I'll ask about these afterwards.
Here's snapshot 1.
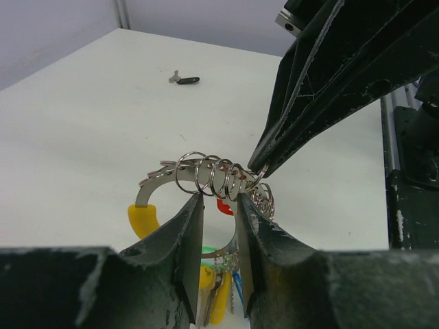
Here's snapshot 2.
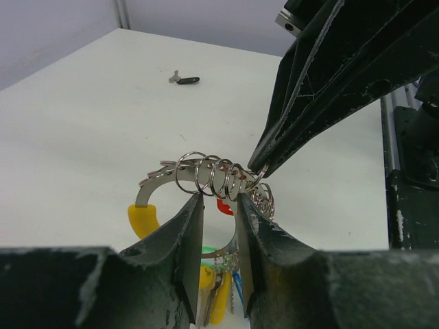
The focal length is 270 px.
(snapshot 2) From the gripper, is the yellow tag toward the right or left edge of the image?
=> left
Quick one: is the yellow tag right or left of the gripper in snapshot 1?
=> left
